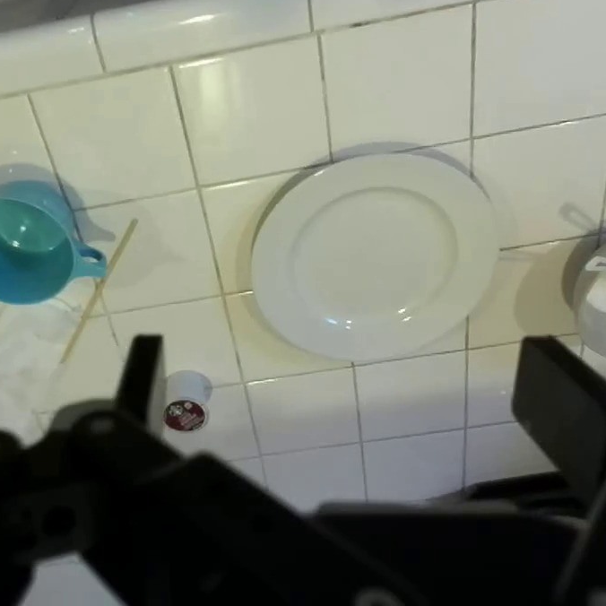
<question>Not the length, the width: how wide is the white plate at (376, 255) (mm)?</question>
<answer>Approx. 214 mm.</answer>
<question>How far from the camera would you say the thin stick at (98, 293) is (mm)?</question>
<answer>Approx. 612 mm.</answer>
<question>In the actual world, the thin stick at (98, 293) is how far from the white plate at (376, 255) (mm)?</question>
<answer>Approx. 256 mm.</answer>
